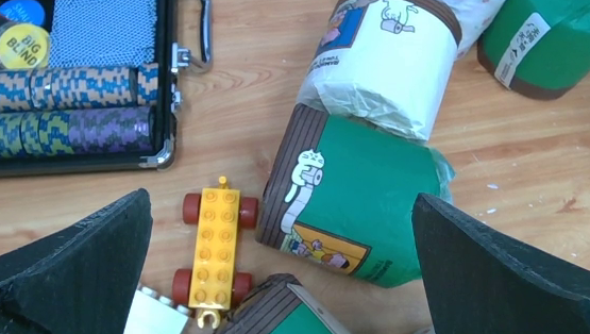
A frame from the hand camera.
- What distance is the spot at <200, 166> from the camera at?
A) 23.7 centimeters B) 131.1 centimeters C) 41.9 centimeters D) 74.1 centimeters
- C
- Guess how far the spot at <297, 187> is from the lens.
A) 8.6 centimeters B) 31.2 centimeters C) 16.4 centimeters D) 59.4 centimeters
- B
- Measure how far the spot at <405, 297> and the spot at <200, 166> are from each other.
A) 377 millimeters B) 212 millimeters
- B
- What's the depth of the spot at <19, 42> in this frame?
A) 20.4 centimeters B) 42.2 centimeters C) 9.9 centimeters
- B
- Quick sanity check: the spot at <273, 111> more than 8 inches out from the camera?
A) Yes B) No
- A
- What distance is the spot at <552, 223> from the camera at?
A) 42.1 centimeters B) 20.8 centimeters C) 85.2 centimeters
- A
